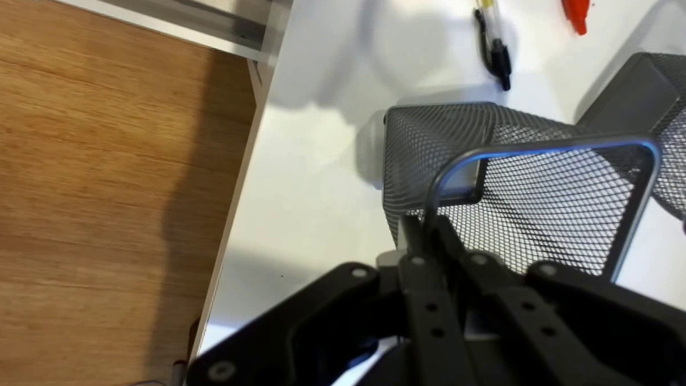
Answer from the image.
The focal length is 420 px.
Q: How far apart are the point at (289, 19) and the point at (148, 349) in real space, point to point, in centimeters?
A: The point at (289, 19) and the point at (148, 349) are 128.3 centimeters apart.
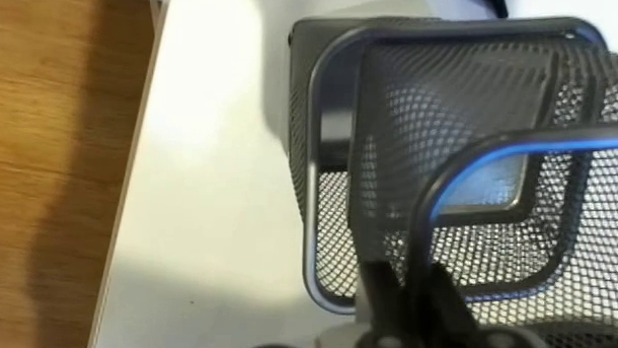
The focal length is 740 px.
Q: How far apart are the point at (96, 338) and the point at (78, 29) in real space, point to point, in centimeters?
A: The point at (96, 338) and the point at (78, 29) are 72.8 centimeters apart.
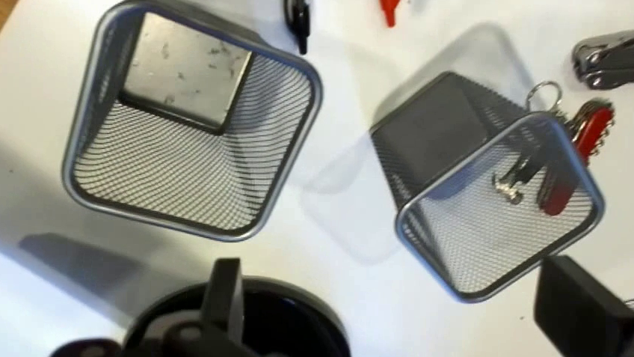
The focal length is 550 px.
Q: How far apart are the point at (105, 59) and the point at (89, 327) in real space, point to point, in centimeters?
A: The point at (105, 59) and the point at (89, 327) are 26.6 centimeters apart.
